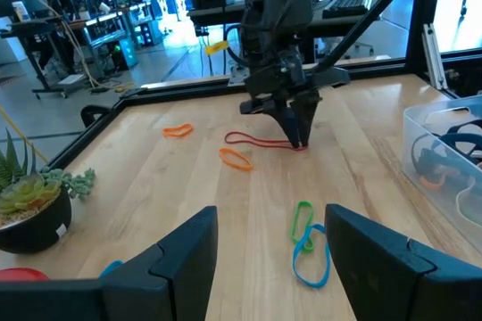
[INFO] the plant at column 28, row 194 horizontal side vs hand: left
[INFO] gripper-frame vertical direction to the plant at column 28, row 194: down
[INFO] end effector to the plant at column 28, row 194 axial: 7.6 in
